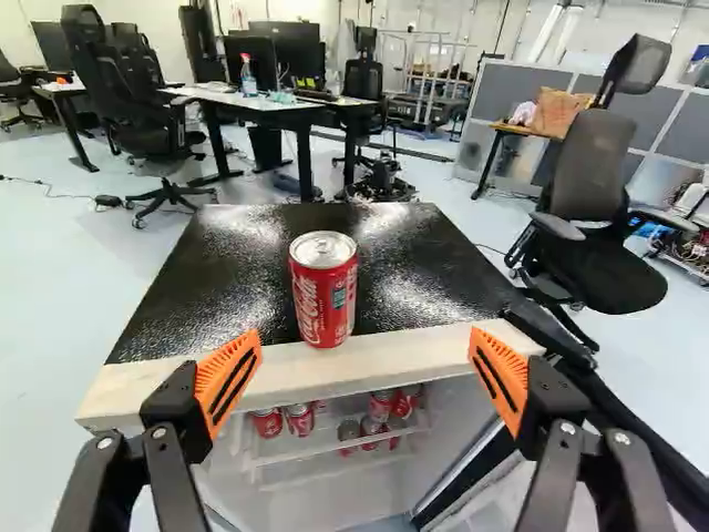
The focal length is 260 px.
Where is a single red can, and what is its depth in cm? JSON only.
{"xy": [322, 292], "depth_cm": 21.6}
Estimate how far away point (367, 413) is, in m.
0.613
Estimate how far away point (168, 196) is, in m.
1.983
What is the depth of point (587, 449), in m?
0.100
